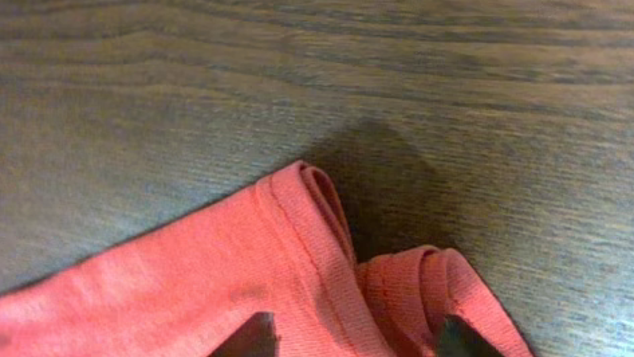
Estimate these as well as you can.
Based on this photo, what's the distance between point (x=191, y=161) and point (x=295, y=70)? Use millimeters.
46 millimeters
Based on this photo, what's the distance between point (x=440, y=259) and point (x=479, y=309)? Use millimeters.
15 millimeters
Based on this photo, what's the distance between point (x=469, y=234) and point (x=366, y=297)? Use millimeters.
30 millimeters
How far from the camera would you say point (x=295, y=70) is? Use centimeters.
11.6 centimeters
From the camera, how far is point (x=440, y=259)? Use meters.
0.103 meters
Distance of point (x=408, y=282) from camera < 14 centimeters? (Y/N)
Y
